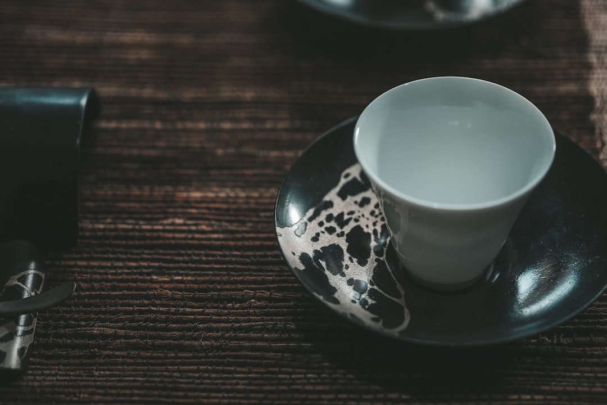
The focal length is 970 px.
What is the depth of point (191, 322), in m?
0.360
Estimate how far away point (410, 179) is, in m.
0.367
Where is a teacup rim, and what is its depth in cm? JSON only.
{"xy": [452, 205], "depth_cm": 30.4}
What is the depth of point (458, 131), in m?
0.359
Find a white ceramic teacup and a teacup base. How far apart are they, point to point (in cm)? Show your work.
White ceramic teacup: pixel (452, 172), depth ≈ 36.8 cm
Teacup base: pixel (444, 286), depth ≈ 33.7 cm
Difference in the image plane ≈ 4.1 cm
Depth difference = 36.8 − 33.7 = 3.1 cm
Straight-line distance = √(difference in the image plane² + depth difference²) = √(4.1² + 3.1²) = 5.1 cm
